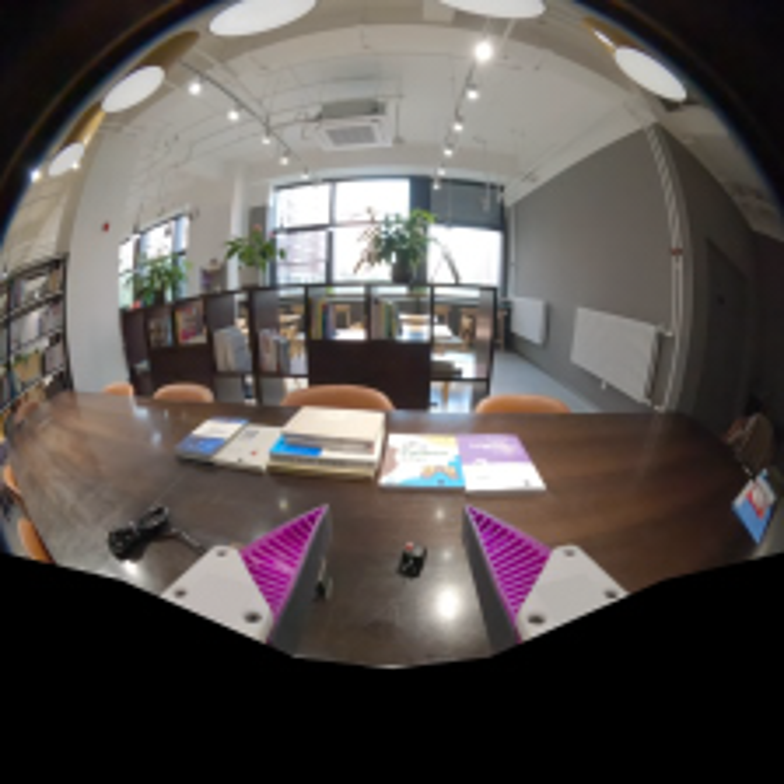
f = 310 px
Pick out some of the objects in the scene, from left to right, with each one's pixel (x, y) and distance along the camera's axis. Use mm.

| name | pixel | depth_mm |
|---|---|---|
| orange chair | [169, 393] | 1210 |
| blue white book | [208, 439] | 798 |
| green potted plant | [257, 250] | 1963 |
| blue white book | [281, 453] | 712 |
| orange chair | [341, 397] | 1173 |
| dark bookshelf | [397, 341] | 1846 |
| green potted plant | [400, 243] | 1778 |
| small black object | [411, 561] | 445 |
| purple white book | [491, 463] | 749 |
| orange chair | [495, 404] | 1154 |
| white radiator | [526, 316] | 5036 |
| white radiator | [617, 351] | 2518 |

